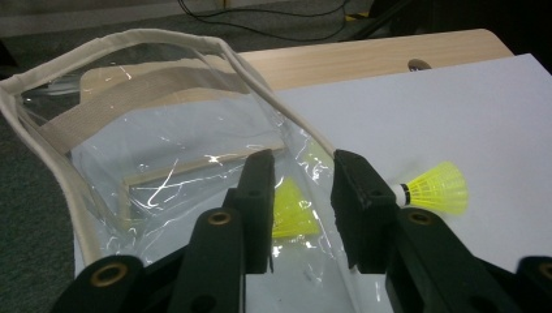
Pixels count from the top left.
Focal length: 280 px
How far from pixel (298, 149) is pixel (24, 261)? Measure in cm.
Around 99.1 centimetres, point to point.
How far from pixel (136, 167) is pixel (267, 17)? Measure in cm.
Around 142.0 centimetres, point to point.
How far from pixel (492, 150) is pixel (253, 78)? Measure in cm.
Around 43.1 centimetres, point to point.
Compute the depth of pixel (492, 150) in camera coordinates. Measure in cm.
It's 42.3 centimetres away.
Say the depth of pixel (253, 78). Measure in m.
Estimated at 0.159 metres.
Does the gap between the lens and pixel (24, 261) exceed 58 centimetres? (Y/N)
Y
